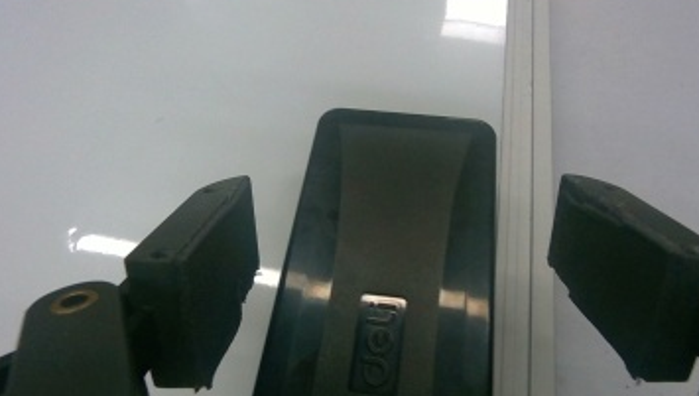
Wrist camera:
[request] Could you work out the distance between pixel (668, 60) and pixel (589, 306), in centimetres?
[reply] 15.6
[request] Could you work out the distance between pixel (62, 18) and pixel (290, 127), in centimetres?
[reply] 12.3
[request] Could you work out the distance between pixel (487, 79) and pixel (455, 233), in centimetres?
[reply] 8.8
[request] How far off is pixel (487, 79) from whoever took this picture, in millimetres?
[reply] 169
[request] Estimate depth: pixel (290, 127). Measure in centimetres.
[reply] 16.6
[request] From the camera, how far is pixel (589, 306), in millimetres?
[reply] 82
